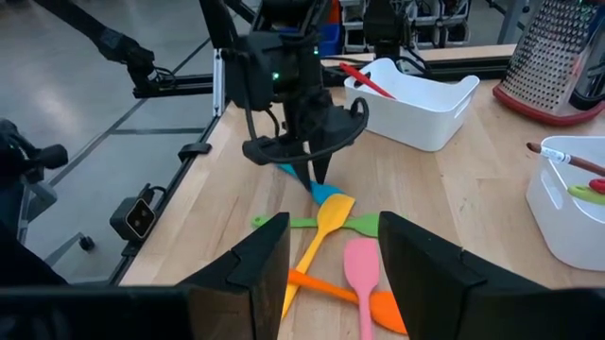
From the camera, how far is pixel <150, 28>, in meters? approximately 4.160 m
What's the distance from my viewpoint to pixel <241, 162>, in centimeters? approximately 54.5 cm
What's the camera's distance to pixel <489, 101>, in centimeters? approximately 59.4 cm
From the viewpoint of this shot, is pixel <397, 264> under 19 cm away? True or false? true
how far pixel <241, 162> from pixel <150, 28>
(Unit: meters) approximately 4.568 m
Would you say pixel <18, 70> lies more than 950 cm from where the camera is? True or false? false
